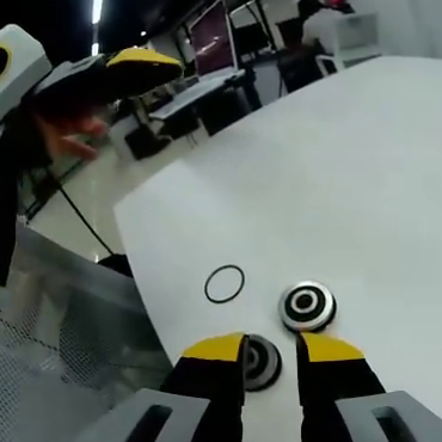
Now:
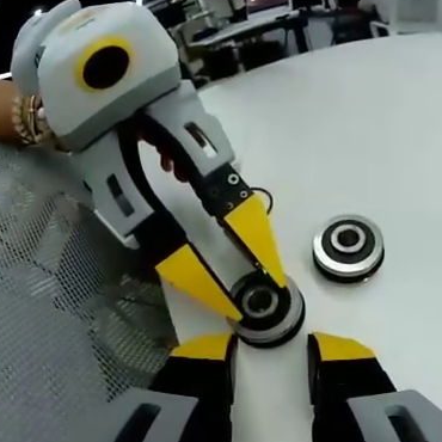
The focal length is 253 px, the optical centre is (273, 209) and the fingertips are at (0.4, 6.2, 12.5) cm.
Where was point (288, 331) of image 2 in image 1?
[269, 379]
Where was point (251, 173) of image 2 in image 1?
[221, 252]
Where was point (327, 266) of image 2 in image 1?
[292, 326]
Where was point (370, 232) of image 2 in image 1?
[321, 292]
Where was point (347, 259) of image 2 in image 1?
[305, 318]
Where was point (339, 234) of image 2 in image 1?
[297, 300]
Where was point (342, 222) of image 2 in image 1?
[298, 289]
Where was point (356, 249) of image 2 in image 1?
[311, 308]
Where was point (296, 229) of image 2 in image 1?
[265, 296]
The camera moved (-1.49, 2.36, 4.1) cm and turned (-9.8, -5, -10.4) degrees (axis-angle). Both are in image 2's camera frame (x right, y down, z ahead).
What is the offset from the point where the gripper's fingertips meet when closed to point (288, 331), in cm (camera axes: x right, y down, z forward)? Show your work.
Match in image 1: (269, 379)
Lens distortion: too large to triangulate
Estimated depth ~ 11.7 cm
Right of the camera ~ 0.8 cm
Down from the camera ~ 6.2 cm
From the fingertips = (right, down, depth) - fingertips = (0.8, 6.2, 11.7) - (0.4, 6.2, 12.5) = (0.4, 0.0, -0.8) cm
Would closing now pinch that exact spot? yes
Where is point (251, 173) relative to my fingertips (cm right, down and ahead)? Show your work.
Match in image 1: (221, 252)
Lens distortion: small
Corrected for the turn = (221, 252) rotated by (9.8, 5, 10.4) degrees = (241, 200)
Disparity in y = 200 - 173 = 27 px
Pixels from centre = 200 - 209 = -9 px
Depth = (focal length * move down - pixels from centre * move ahead) / disparity = (253 * 2.36 - (-9) * 4.1) / 27 = (597.08 - (-36.9)) / 27 = 633.98 / 27 = 23.5 cm
Right of the camera = (x - centre x) * depth / focal length = (251 - 273) * 23.5 / 253 = -2.0 cm
Down from the camera = (y - centre y) * depth / focal length = (173 - 209) * 23.5 / 253 = -3.3 cm
From the fingertips = (right, down, depth) - fingertips = (-2.0, -3.3, 23.5) - (0.4, 6.2, 12.5) = (-2.4, -9.5, 11.0) cm
Would closing now pinch that exact spot? no
